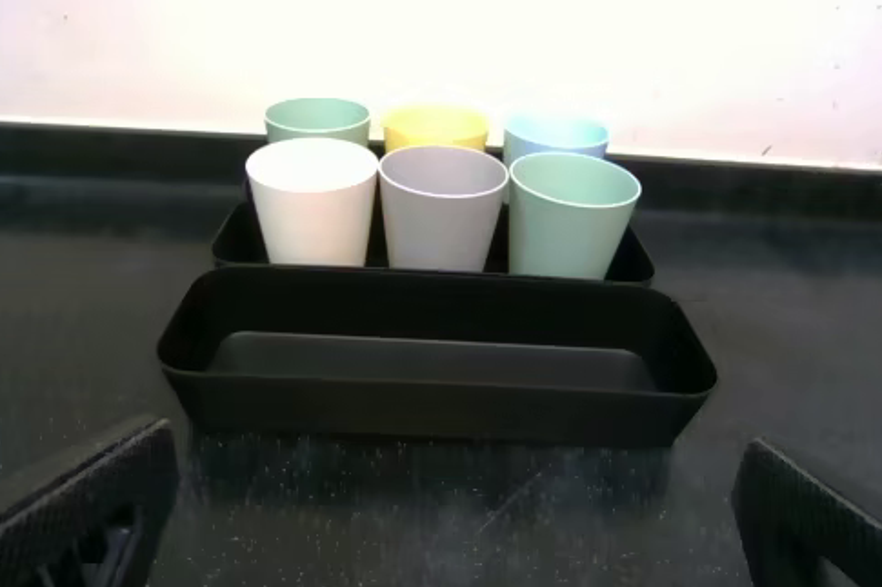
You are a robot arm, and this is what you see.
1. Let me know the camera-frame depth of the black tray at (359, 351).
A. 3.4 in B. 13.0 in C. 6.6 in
B
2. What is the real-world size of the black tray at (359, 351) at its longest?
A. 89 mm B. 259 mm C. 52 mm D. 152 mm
B
